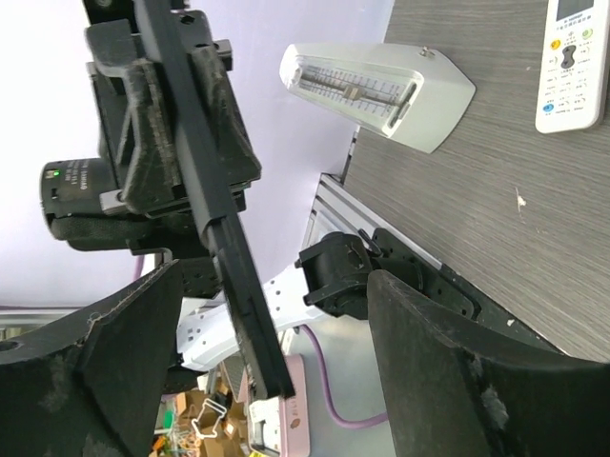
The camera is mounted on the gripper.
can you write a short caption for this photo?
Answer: a wrist camera view of a wood-look tabletop with a white remote and a white device with a slider scale, next to some black and white robot hardware.
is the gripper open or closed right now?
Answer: it looks open
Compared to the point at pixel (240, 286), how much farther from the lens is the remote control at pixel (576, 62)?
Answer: Just about 8.8 in.
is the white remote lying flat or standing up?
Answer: the white remote is lying flat on the wooden surface.
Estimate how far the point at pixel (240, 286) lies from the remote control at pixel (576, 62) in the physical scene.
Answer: About 14.0 in.
